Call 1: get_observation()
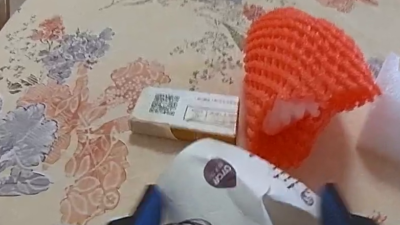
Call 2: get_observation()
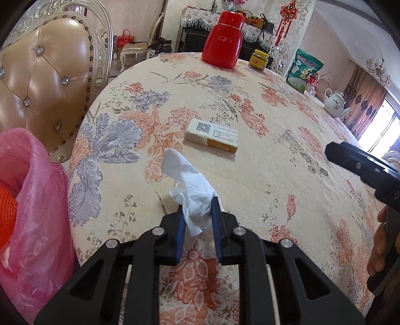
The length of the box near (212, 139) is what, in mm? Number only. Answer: 65
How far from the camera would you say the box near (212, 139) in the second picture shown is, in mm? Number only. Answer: 183
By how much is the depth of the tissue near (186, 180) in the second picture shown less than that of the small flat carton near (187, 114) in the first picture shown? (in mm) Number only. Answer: 74
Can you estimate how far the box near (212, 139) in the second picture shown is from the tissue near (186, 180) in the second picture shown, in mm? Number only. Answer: 83
